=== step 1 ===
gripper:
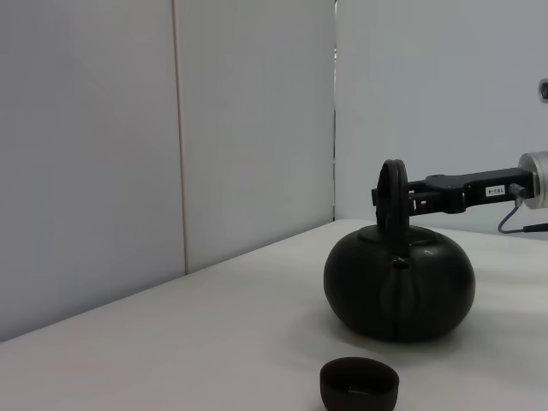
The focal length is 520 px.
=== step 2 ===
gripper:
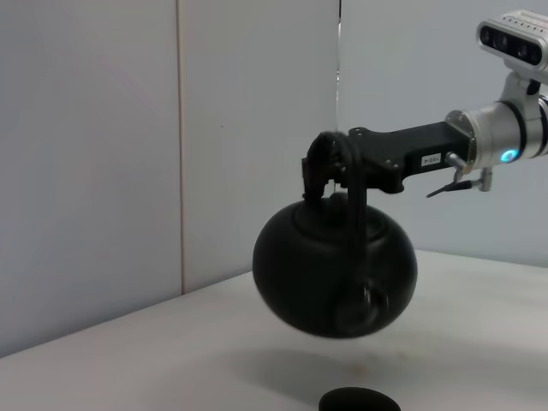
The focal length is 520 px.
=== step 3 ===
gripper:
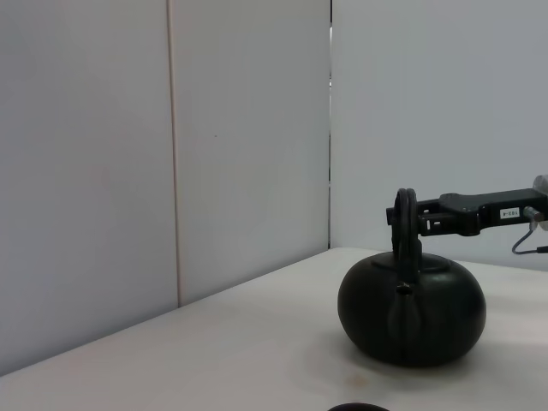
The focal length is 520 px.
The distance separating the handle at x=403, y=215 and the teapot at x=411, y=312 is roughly 8.3 centimeters.
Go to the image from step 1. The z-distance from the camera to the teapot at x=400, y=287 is 42.3 centimeters.
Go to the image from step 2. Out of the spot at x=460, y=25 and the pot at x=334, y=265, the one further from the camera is the spot at x=460, y=25.
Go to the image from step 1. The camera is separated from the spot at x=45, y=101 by 50.1 centimeters.
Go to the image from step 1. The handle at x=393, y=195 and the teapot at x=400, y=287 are 7.7 centimeters apart.
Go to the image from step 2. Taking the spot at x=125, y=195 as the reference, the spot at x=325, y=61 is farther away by 34.8 centimeters.
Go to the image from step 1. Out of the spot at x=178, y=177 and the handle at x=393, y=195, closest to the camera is the handle at x=393, y=195.
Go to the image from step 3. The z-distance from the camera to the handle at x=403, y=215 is 45.3 centimeters.
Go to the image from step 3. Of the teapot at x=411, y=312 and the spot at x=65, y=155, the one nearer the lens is the teapot at x=411, y=312.
